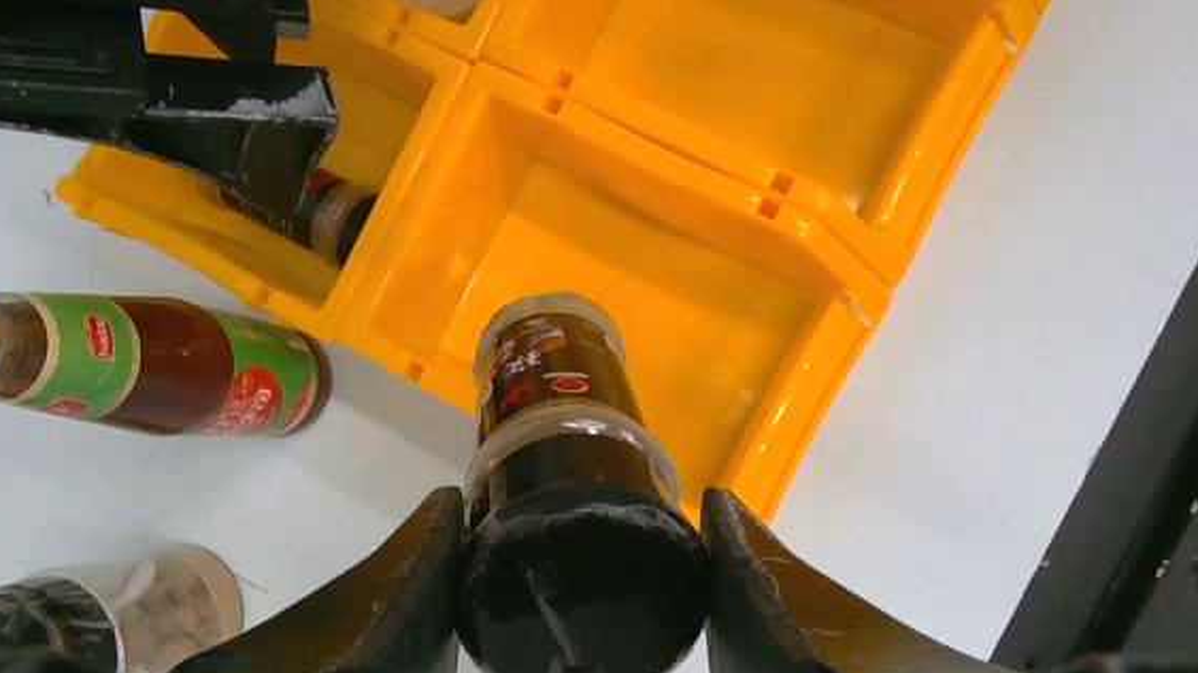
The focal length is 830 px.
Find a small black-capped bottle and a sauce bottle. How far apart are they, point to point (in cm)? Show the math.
Small black-capped bottle: pixel (584, 593), depth ≈ 12.6 cm
Sauce bottle: pixel (154, 365), depth ≈ 28.3 cm
Offset across the image ≈ 15.6 cm
Depth offset = 28.3 - 12.6 = 15.7 cm
Straight-line distance = √(offset across the image² + depth offset²) = √(15.6² + 15.7²) = 22.1 cm
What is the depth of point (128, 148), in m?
0.25
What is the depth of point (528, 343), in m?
0.19
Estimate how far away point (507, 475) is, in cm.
13.6
